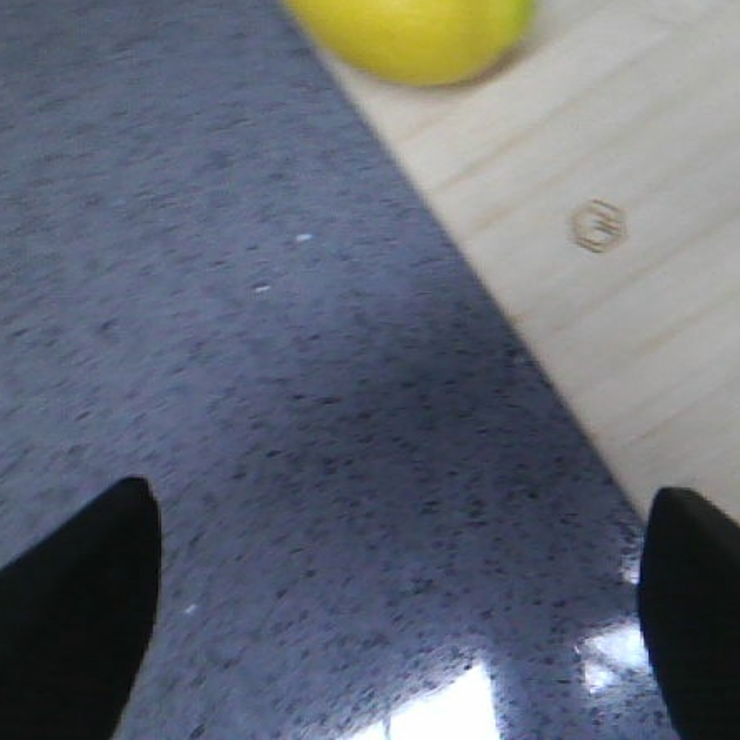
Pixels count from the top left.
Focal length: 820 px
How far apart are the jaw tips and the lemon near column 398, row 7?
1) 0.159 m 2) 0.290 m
1)
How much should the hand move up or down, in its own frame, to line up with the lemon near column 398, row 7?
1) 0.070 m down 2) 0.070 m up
2)
